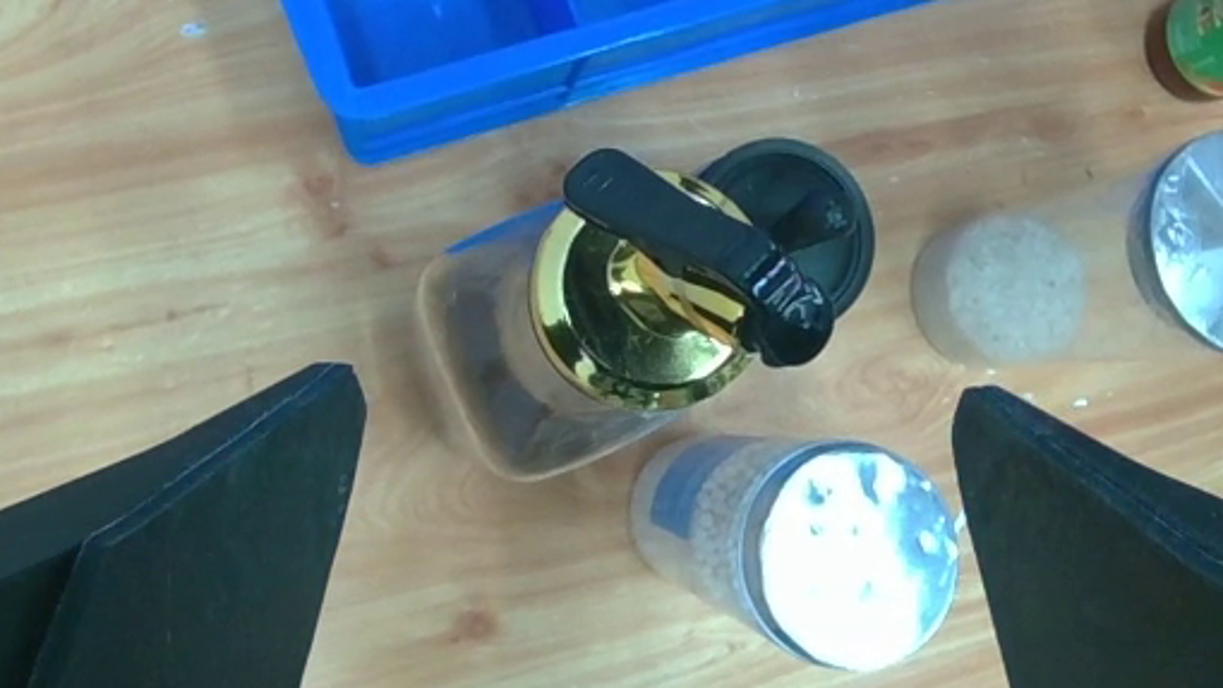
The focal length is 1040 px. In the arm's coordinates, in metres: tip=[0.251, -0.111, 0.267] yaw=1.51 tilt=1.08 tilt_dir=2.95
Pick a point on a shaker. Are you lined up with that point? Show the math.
Shaker: pixel (1171, 255)
Where the gripper would land if it went straight down: (498, 428)
Error right in the image ≈ 0.178 m
Error up in the image ≈ 0.051 m
Image right, in the arm's axes = (cos(yaw), sin(yaw)) = (cos(1.51), sin(1.51)) = (0.061, 0.998)
Image up, in the arm's axes = (-sin(yaw), cos(yaw)) = (-0.998, 0.061)
Move = error right · image right + error up · image up = 0.178 · (0.061, 0.998) + 0.051 · (-0.998, 0.061) = (-0.040, 0.181) m
Target = tip + move = (0.251, -0.111) + (-0.040, 0.181) = (0.211, 0.070) m
Length of the move = √((-0.040)² + 0.181²) = 0.185 m
Lined up (within 0.02 m)? 0.185 ≥ 0.02, so no
